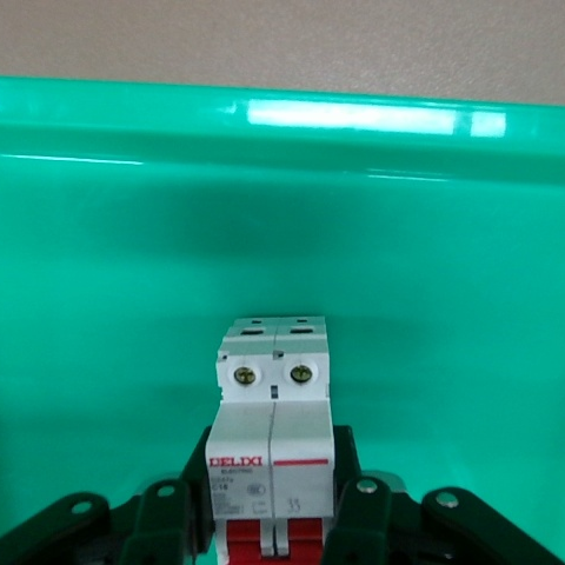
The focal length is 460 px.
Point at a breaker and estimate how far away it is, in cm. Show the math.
Position in the image: (270, 447)
Edges: (207, 442), (333, 439)
Apparent size = sqrt((333 - 207)^2 + (442 - 439)^2) = 126 px
True size ≈ 3.6 cm
Distance from the camera = focal length * true size / apparent size = 460 * 3.6 / 126 = 13.1 cm
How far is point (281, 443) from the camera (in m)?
0.13
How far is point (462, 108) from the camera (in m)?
0.14
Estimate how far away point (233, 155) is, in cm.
16.6
